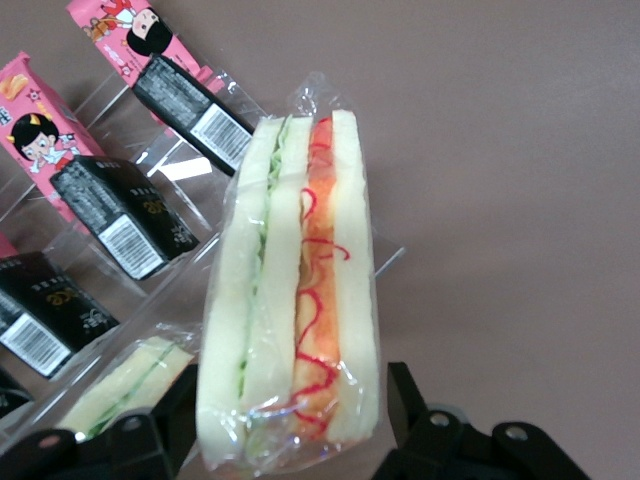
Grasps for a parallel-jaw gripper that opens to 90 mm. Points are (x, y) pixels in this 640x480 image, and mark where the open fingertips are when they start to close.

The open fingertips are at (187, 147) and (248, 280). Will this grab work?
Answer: No

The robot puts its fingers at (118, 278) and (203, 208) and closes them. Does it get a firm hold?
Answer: Yes

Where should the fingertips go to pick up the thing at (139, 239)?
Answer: [[108, 148], [168, 283]]

